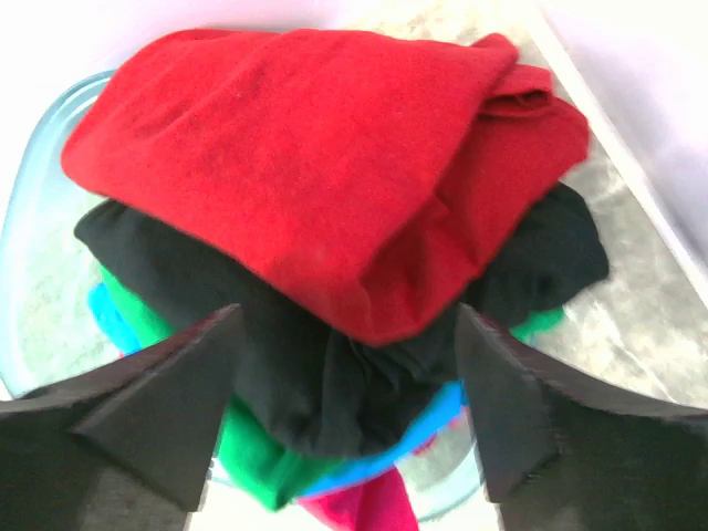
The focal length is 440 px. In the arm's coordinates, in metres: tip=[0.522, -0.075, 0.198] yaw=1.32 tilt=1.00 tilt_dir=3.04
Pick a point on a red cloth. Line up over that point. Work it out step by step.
Red cloth: pixel (362, 166)
Going straight down, the gripper lands at: (348, 317)
Offset right in the picture ≈ 0.001 m
Offset up in the picture ≈ 0.059 m
Picture right, in the arm's axes = (cos(yaw), sin(yaw)) = (cos(1.32), sin(1.32)) = (0.248, 0.969)
Picture up, in the arm's axes = (-sin(yaw), cos(yaw)) = (-0.969, 0.248)
Move = offset right · picture right + offset up · picture up = 0.001 · (0.248, 0.969) + 0.059 · (-0.969, 0.248) = (-0.057, 0.016) m
Goal = tip + move = (0.522, -0.075) + (-0.057, 0.016) = (0.465, -0.059) m
Length of the move = √((-0.057)² + 0.016²) = 0.059 m
Already lined up (within 0.02 m)? 0.059 ≥ 0.02, so no
